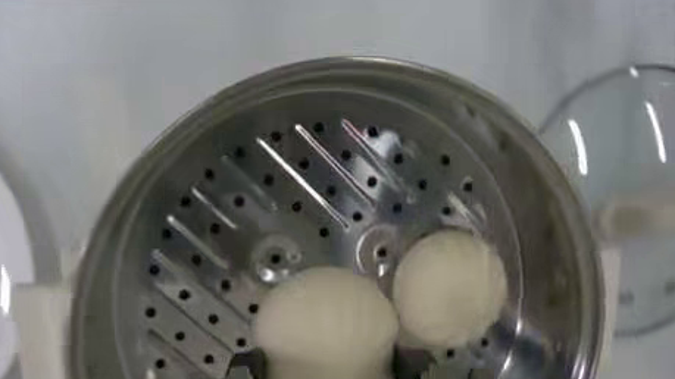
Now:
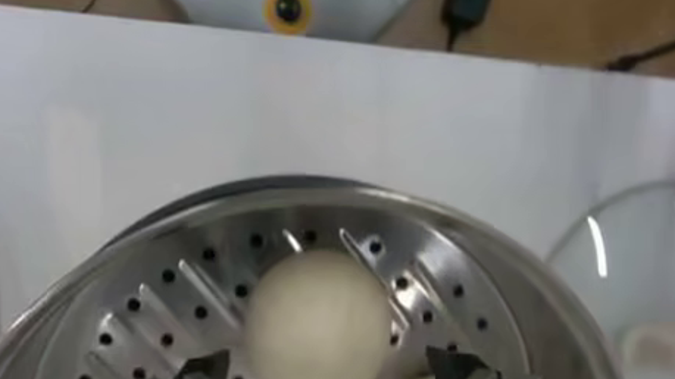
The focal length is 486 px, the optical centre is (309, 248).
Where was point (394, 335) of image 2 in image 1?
[396, 204]
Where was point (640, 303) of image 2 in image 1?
[614, 180]
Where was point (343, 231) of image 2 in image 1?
[342, 118]
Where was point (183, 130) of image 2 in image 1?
[193, 77]
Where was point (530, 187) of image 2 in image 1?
[502, 88]
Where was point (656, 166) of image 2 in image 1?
[612, 55]
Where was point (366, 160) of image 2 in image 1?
hidden
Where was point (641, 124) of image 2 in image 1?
[594, 18]
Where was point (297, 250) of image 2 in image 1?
[311, 140]
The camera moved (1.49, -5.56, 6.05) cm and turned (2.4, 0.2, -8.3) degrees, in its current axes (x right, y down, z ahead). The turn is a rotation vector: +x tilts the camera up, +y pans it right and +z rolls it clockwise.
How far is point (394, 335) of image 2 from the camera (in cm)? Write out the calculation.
Same point in image 1: (396, 204)
Lens distortion: small
Corrected for the turn = (396, 204) rotated by (-2.4, -0.2, 8.3) degrees = (398, 237)
Shift in y = 237 − 335 = -98 px
Pixels from centre = 237 − 248 = -11 px
Depth = (focal length × move down − pixels from centre × move ahead) / shift = (486 × (-5.56) − (-11) × 6.05) / (-98) = (-2702.16 − (-66.55)) / (-98) = -2635.61 / (-98) = 26.9 cm
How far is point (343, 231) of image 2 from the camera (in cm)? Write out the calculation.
Same point in image 1: (342, 118)
Lens distortion: small
Corrected for the turn = (342, 118) rotated by (-2.4, -0.2, 8.3) degrees = (357, 145)
Shift in y = 145 − 231 = -86 px
Pixels from centre = 145 − 248 = -103 px
Depth = (focal length × move down − pixels from centre × move ahead) / shift = (486 × (-5.56) − (-103) × 6.05) / (-86) = (-2702.16 − (-623.15)) / (-86) = -2079.01 / (-86) = 24.2 cm
